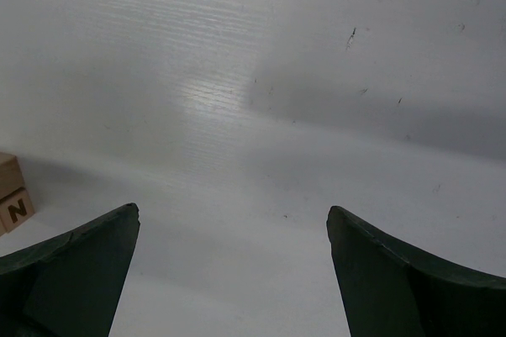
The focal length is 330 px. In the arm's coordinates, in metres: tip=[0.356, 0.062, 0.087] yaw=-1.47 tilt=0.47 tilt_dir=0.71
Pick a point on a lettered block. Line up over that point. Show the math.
Lettered block: pixel (15, 208)
Going straight down, the gripper lands at: (268, 147)
Gap right in the image ≈ -0.224 m
Gap up in the image ≈ -0.080 m
Image right, in the arm's axes = (cos(yaw), sin(yaw)) = (cos(-1.47), sin(-1.47)) = (0.101, -0.995)
Image up, in the arm's axes = (-sin(yaw), cos(yaw)) = (0.995, 0.101)
Move = gap right * image right + gap up * image up = -0.224 * (0.101, -0.995) + (-0.080) * (0.995, 0.101) = (-0.102, 0.215) m
New position = tip + move = (0.356, 0.062) + (-0.102, 0.215) = (0.254, 0.277) m
Distance to move = sqrt((-0.102)^2 + 0.215^2) = 0.238 m
Lined up to begin with (within 0.02 m)? 0.238 >= 0.02, so no
